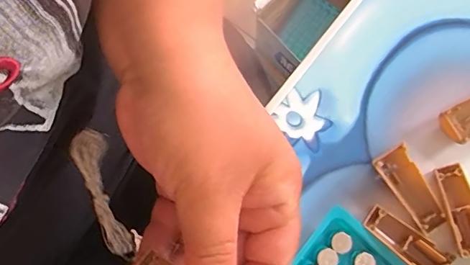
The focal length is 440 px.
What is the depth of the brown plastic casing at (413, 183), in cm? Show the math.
Endpoints: (386, 152), (432, 230)
Actual size ≈ 5.1 cm
Size in the image = √((432 − 386)² + (230 − 152)²) = 91 px
Depth = focal length × actual size / size in the image = 440 × 5.1 / 91 = 24.7 cm
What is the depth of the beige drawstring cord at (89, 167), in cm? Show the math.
Endpoints: (84, 128), (128, 261)
Actual size ≈ 7.3 cm
Size in the image = √((128 − 84)² + (261 − 128)²) = 140 px
Depth = focal length × actual size / size in the image = 440 × 7.3 / 140 = 22.9 cm
